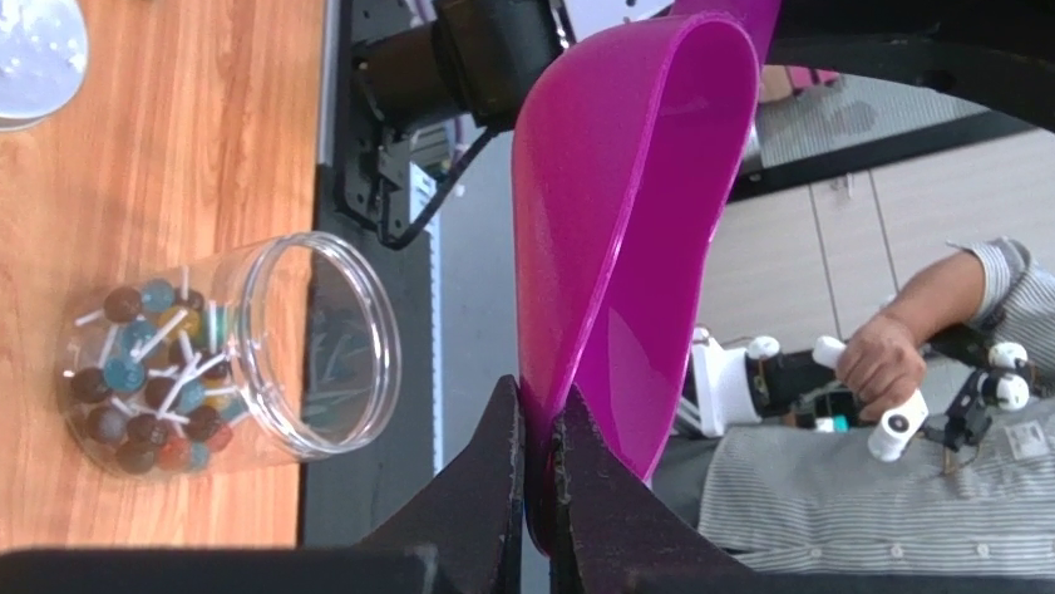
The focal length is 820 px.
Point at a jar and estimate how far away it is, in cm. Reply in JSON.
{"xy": [228, 354], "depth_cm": 29.1}
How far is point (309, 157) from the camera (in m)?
0.48
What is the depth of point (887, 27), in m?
0.21
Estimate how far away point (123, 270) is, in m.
0.34
